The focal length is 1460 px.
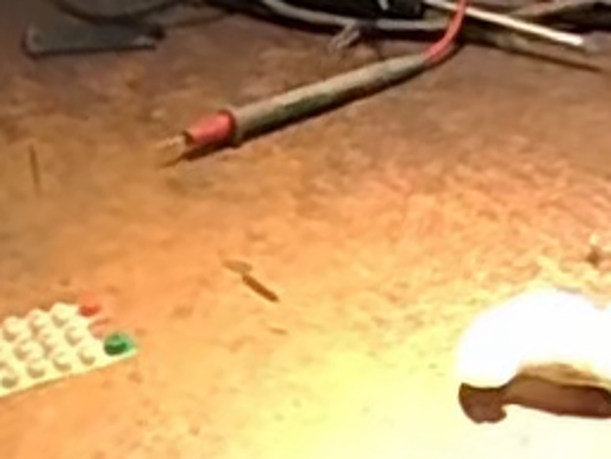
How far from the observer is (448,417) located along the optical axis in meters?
0.418

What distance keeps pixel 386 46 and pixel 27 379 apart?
0.813ft

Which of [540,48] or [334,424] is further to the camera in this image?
[540,48]

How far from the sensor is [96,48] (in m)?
0.619

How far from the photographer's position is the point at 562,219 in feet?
1.664

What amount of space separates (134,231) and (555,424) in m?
0.163

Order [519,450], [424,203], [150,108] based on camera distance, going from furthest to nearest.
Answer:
[150,108] > [424,203] > [519,450]

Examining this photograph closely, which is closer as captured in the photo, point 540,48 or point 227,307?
point 227,307

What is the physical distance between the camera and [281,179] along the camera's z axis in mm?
526

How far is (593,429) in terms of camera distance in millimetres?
413

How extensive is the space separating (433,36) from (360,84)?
50 mm

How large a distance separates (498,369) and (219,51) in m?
0.249

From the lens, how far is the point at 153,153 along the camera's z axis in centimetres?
53.7

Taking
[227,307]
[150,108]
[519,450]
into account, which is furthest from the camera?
[150,108]

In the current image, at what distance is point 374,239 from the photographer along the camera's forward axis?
1.620ft

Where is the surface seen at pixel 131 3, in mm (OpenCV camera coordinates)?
(-77, -100, 650)

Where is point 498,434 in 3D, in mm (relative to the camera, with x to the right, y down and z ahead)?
(54, 57, 412)

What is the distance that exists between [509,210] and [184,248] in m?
0.115

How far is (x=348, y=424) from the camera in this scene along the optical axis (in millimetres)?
415

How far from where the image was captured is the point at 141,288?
1.530 feet

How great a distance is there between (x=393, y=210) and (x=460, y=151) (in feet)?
0.166

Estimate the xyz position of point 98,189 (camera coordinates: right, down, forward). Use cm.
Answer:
(-7.4, -1.4, 52.0)

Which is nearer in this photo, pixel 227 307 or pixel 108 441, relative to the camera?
pixel 108 441
